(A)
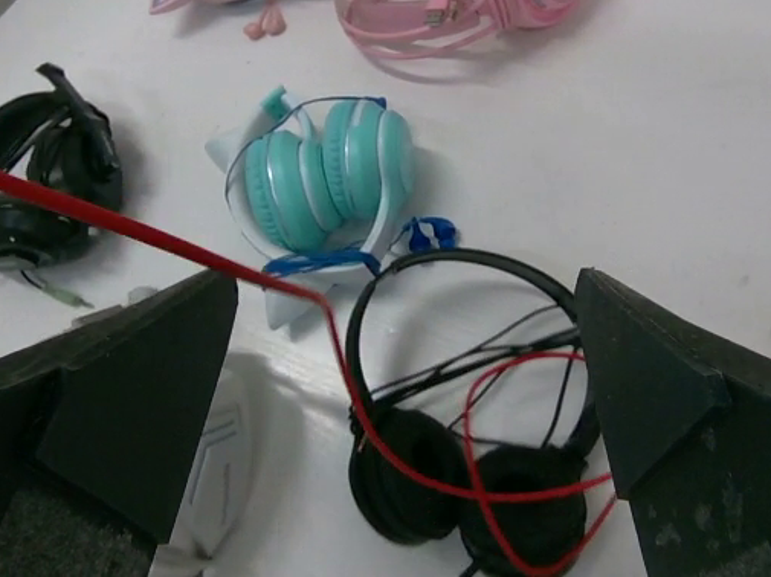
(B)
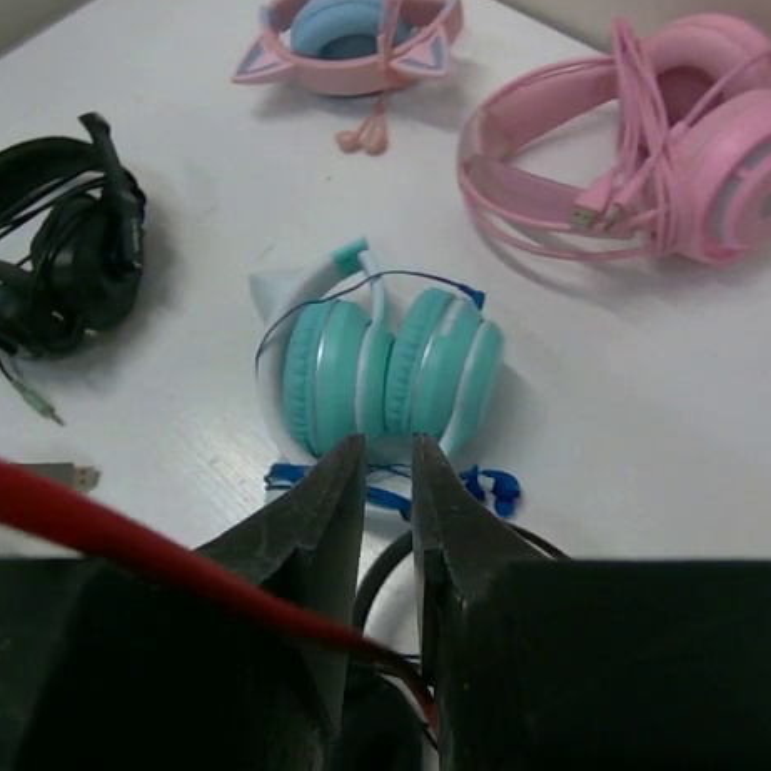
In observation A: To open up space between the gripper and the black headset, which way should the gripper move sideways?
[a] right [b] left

a

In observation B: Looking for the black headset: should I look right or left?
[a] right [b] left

b

